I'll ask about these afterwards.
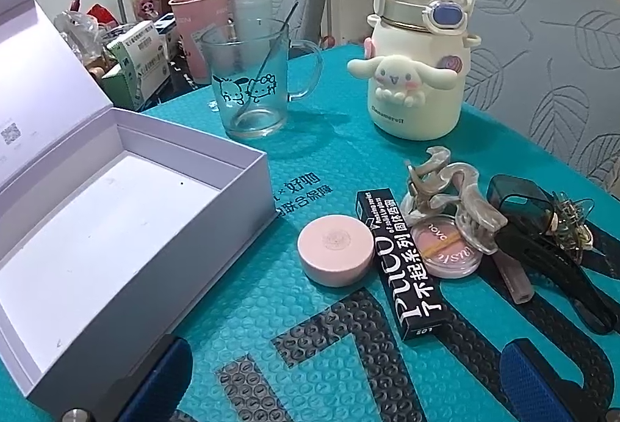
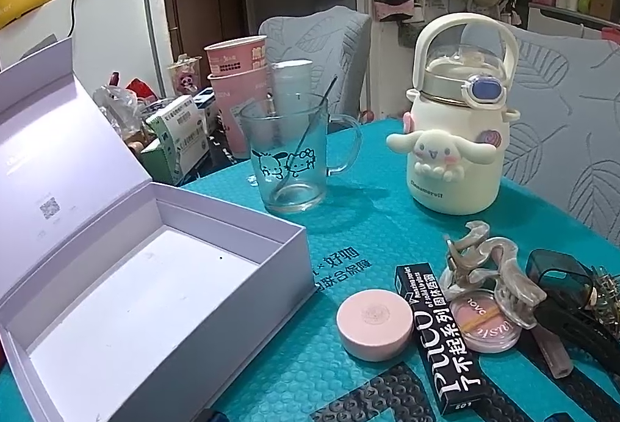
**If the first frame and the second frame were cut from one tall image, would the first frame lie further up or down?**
Down.

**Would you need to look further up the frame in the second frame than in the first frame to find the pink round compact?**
No.

